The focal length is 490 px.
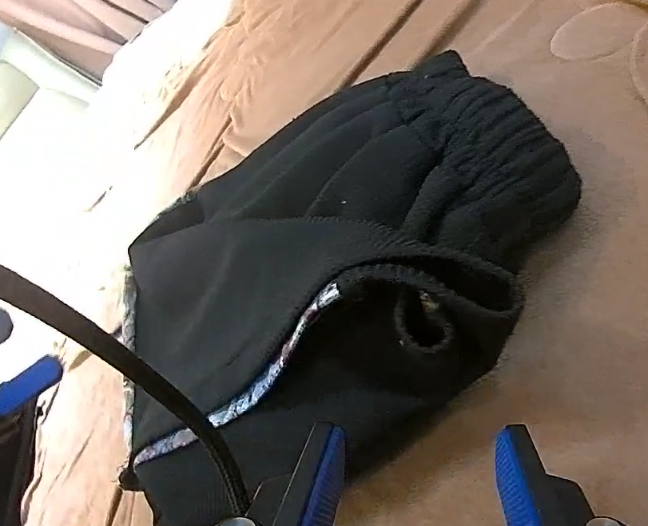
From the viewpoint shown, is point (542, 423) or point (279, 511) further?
point (542, 423)

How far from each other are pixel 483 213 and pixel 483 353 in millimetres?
44

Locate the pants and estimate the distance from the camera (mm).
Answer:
(361, 284), 133 mm

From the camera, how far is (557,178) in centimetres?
14.9

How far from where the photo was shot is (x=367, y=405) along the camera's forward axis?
0.146 metres

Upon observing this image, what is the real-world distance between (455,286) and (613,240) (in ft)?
0.201

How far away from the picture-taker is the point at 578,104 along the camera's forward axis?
0.182 metres

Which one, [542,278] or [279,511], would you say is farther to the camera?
[542,278]

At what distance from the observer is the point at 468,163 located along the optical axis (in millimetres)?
159

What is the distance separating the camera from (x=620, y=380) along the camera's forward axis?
123mm

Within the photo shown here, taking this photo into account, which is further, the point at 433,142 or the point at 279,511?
the point at 433,142

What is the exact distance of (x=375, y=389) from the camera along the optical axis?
14.6cm

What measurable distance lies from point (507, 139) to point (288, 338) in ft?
0.315

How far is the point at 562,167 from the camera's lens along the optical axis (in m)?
0.149

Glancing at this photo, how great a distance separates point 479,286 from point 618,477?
6.7cm

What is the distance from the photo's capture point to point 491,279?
0.132 m

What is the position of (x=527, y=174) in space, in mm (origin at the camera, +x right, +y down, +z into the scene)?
(64, -30, 151)

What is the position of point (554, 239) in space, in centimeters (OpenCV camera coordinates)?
(8.0, -0.9, 16.2)
